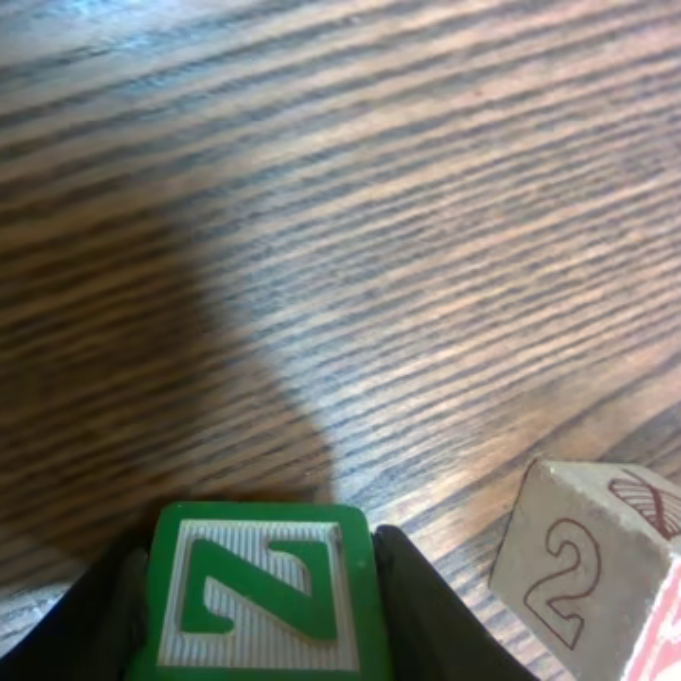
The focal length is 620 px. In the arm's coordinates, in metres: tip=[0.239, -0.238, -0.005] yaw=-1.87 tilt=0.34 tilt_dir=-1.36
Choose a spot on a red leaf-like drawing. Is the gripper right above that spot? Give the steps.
Red leaf-like drawing: pixel (678, 519)
Going straight down, the gripper lands at: (247, 559)
Gap right in the picture ≈ 0.073 m
Gap up in the picture ≈ 0.001 m
Picture right, in the arm's axes = (cos(yaw), sin(yaw)) = (cos(-1.87), sin(-1.87)) = (-0.295, -0.956)
Picture up, in the arm's axes = (-sin(yaw), cos(yaw)) = (0.956, -0.295)
Move = gap right · picture right + gap up · picture up = 0.073 · (-0.295, -0.956) + 0.001 · (0.956, -0.295) = (-0.021, -0.070) m
Target = tip + move = (0.239, -0.238) + (-0.021, -0.070) = (0.218, -0.308) m
Length of the move = √((-0.021)² + (-0.070)²) = 0.073 m
Lined up (within 0.02 m)? 0.073 ≥ 0.02, so no
